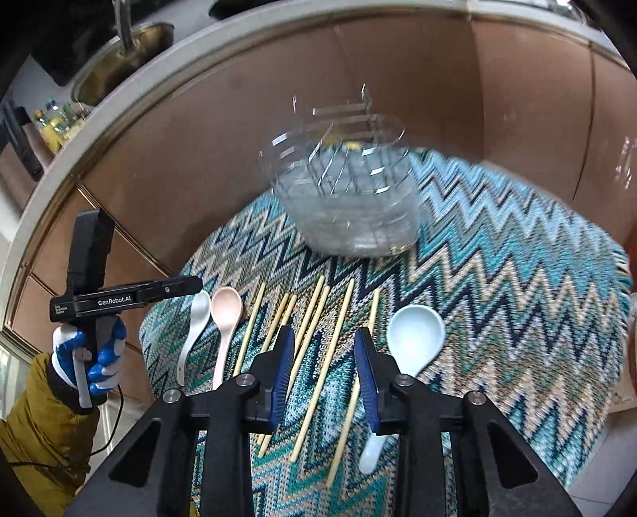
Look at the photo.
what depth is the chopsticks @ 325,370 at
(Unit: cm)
21.4 centimeters
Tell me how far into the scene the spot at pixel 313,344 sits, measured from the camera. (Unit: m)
0.238 meters
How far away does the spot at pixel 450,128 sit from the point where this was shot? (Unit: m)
0.641 meters
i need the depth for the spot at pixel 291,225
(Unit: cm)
36.2 centimeters
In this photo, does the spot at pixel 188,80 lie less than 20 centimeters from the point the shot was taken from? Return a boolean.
false
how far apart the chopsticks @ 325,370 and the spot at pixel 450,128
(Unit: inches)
32.6 inches
